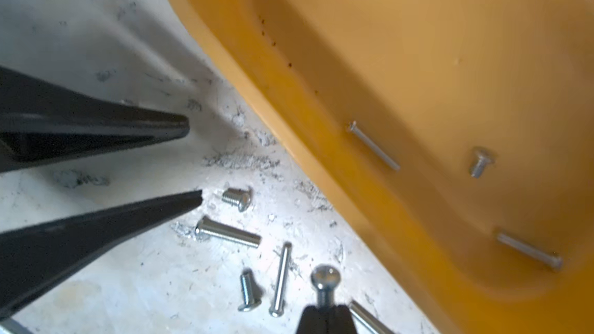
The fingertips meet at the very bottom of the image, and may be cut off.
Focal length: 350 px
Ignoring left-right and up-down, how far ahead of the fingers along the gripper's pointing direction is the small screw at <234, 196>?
Approx. 8.1 cm.

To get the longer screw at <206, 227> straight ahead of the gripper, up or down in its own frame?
Move the gripper down.

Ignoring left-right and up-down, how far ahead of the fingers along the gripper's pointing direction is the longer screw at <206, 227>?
Approx. 7.5 cm.

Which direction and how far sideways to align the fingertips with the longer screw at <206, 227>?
5.2 cm to the left, more or less.

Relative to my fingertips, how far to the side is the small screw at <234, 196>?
3.8 cm to the left, more or less.

